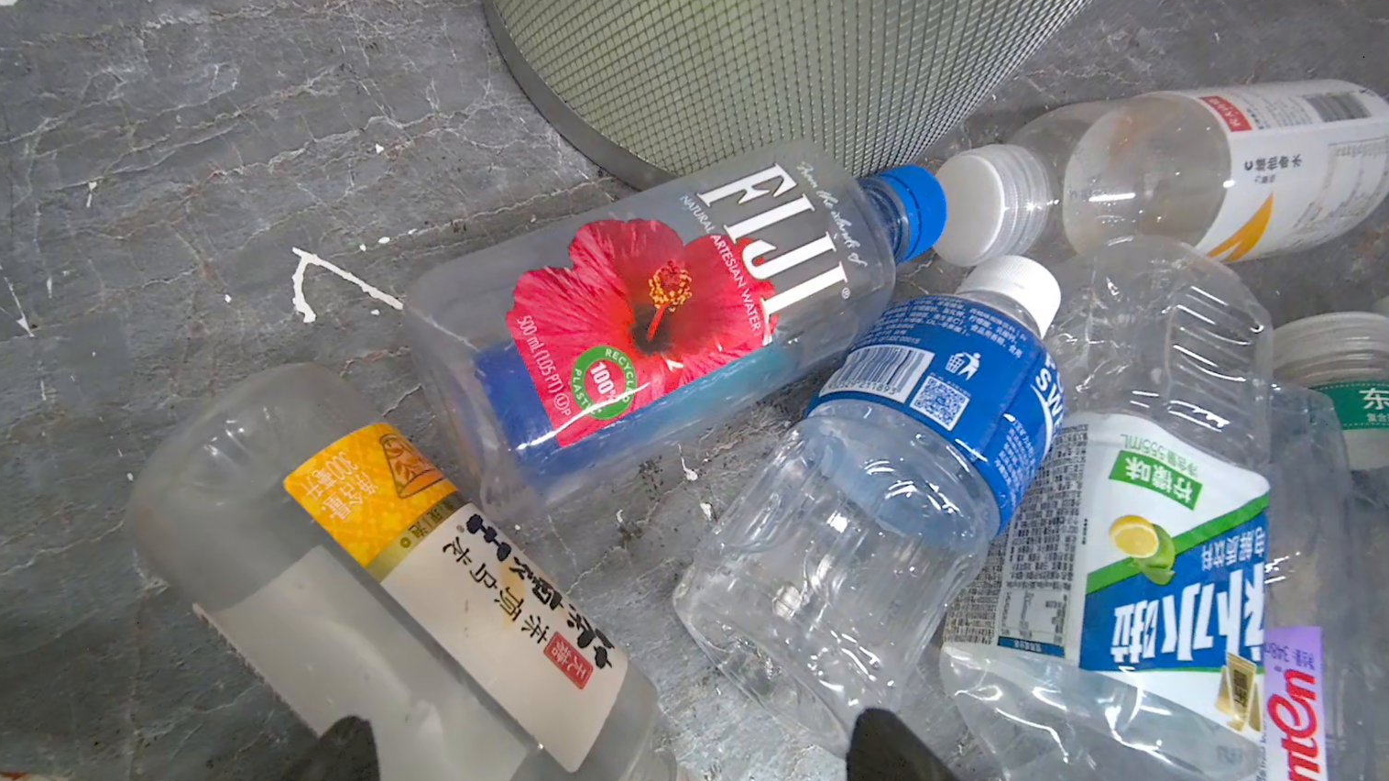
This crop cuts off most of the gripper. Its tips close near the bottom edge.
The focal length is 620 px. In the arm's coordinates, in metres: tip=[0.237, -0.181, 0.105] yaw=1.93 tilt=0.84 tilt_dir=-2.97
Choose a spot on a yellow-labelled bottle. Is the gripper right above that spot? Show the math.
Yellow-labelled bottle: pixel (403, 588)
Where the gripper would land: (578, 731)
Error right in the image ≈ -0.038 m
Error up in the image ≈ 0.026 m
Image right, in the arm's axes = (cos(yaw), sin(yaw)) = (cos(1.93), sin(1.93)) = (-0.352, 0.936)
Image up, in the arm's axes = (-sin(yaw), cos(yaw)) = (-0.936, -0.352)
Move = error right · image right + error up · image up = -0.038 · (-0.352, 0.936) + 0.026 · (-0.936, -0.352) = (-0.011, -0.045) m
New position = tip + move = (0.237, -0.181) + (-0.011, -0.045) = (0.226, -0.226) m
Length of the move = √((-0.011)² + (-0.045)²) = 0.046 m
Lined up (within 0.02 m)? 0.046 ≥ 0.02, so no
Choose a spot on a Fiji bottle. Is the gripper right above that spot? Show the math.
Fiji bottle: pixel (642, 332)
Where the gripper would land: (578, 731)
Error right in the image ≈ 0.012 m
Error up in the image ≈ 0.082 m
Image right, in the arm's axes = (cos(yaw), sin(yaw)) = (cos(1.93), sin(1.93)) = (-0.352, 0.936)
Image up, in the arm's axes = (-sin(yaw), cos(yaw)) = (-0.936, -0.352)
Move = error right · image right + error up · image up = 0.012 · (-0.352, 0.936) + 0.082 · (-0.936, -0.352) = (-0.081, -0.018) m
New position = tip + move = (0.237, -0.181) + (-0.081, -0.018) = (0.156, -0.199) m
Length of the move = √((-0.081)² + (-0.018)²) = 0.083 m
Lined up (within 0.02 m)? 0.083 ≥ 0.02, so no
